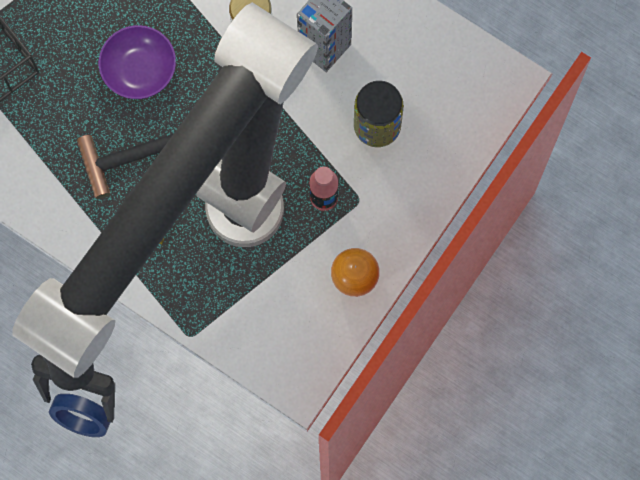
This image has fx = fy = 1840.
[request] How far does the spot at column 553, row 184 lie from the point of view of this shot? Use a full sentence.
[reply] Looking through the camera, the spot at column 553, row 184 is about 4.0 meters away.
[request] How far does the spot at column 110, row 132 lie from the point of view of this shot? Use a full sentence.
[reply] Looking through the camera, the spot at column 110, row 132 is about 3.2 meters away.
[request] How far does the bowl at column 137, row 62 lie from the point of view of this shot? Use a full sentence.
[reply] Looking through the camera, the bowl at column 137, row 62 is about 3.3 meters away.
